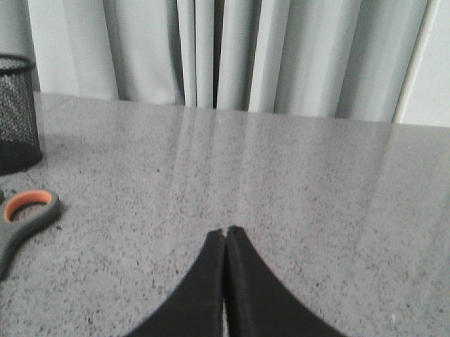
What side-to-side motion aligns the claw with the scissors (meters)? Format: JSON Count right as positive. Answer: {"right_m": -0.144}
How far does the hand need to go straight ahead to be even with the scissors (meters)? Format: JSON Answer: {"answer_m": 0.108}
